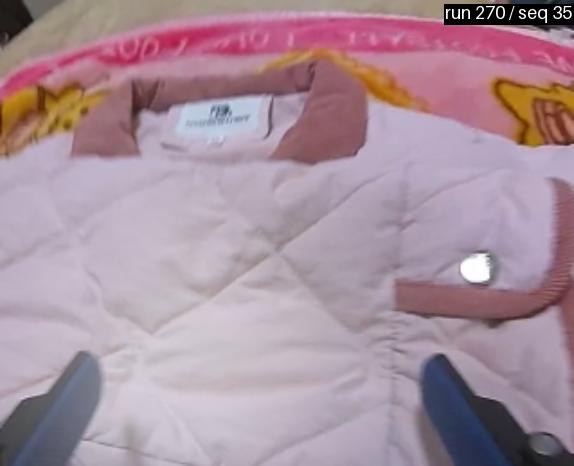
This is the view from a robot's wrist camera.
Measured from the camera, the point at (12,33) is 145.0 centimeters away.
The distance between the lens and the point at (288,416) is 12.6 centimeters.
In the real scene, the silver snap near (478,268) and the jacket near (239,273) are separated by 9.3 centimeters, point to point.
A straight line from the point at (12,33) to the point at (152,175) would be 199.4 centimeters long.
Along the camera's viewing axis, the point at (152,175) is 19.8 centimeters out.
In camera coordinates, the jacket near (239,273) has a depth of 15.9 centimeters.
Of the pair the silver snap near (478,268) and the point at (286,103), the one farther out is the point at (286,103).
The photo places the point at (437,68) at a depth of 38.7 centimeters.
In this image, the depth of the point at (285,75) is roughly 34.4 centimeters.
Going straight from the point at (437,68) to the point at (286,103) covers 18.4 centimeters.
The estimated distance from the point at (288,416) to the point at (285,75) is 29.7 centimeters.
